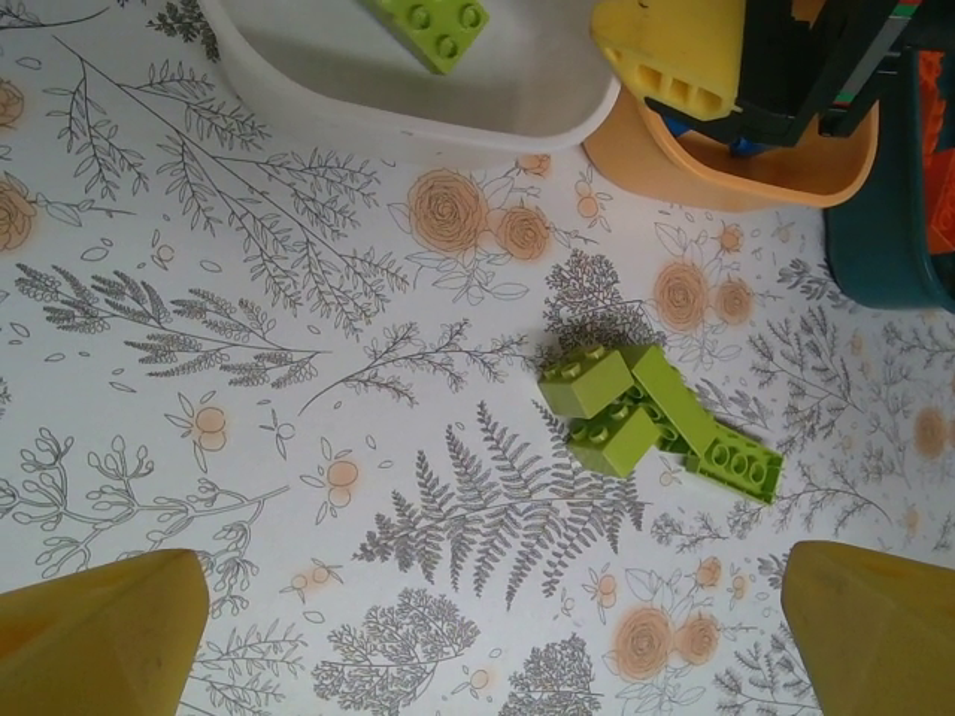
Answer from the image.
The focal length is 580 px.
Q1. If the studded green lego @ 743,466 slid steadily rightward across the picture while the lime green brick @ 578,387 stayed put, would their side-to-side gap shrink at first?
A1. no

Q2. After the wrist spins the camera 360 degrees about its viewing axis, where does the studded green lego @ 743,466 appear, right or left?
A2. right

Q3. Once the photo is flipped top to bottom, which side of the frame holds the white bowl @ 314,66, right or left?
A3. left

